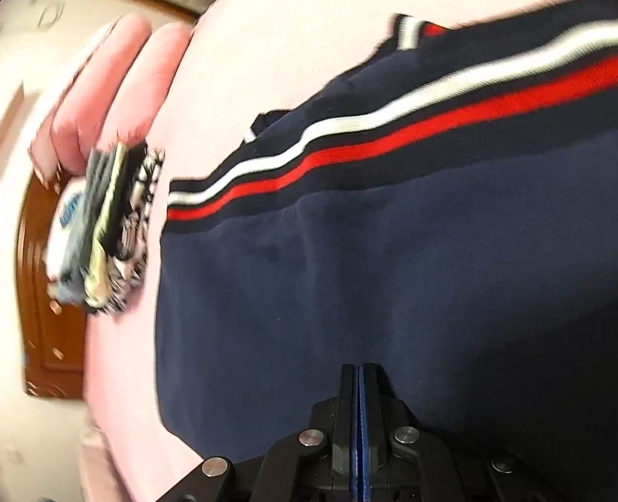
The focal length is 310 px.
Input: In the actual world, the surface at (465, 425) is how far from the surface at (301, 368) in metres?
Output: 0.071 meters
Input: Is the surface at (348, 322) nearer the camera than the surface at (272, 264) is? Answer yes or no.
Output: yes
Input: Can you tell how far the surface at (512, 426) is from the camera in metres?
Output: 0.067 meters
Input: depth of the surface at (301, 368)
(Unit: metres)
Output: 0.124 meters
